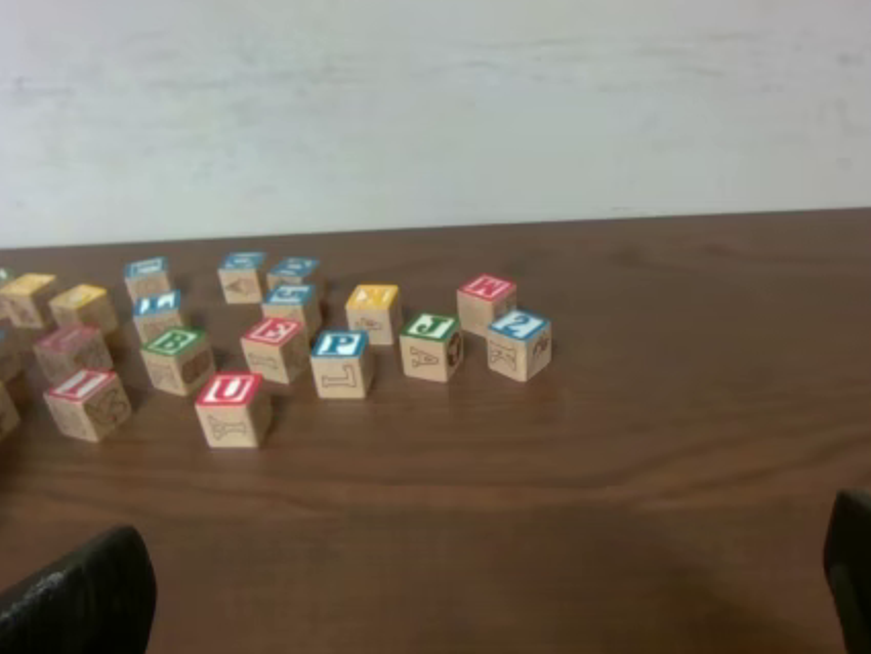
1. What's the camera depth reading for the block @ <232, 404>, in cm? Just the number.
35.9
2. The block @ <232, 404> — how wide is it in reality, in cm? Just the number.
3.9
